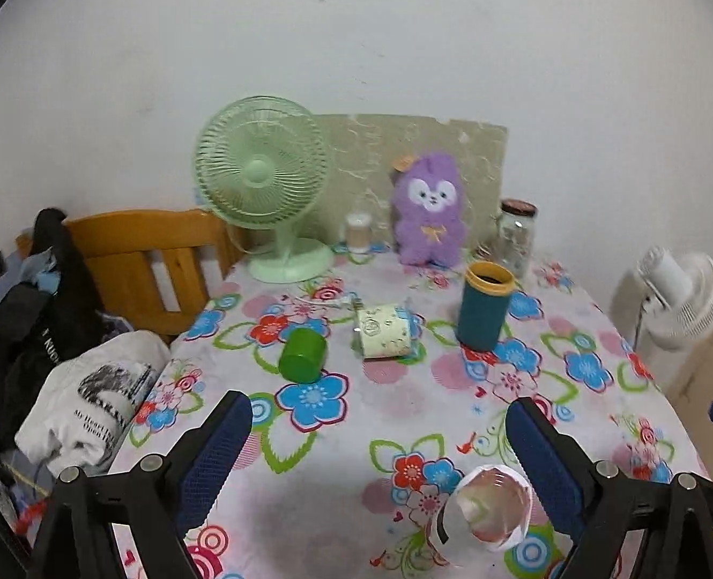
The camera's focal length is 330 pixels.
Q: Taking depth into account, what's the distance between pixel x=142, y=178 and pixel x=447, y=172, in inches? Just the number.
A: 27.9
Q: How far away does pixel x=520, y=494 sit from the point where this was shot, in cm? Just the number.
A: 17.9
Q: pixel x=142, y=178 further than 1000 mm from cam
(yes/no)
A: no
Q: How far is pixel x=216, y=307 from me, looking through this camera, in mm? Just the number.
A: 522
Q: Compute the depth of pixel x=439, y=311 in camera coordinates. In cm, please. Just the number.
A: 50.2
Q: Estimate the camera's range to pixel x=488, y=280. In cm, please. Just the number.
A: 39.9
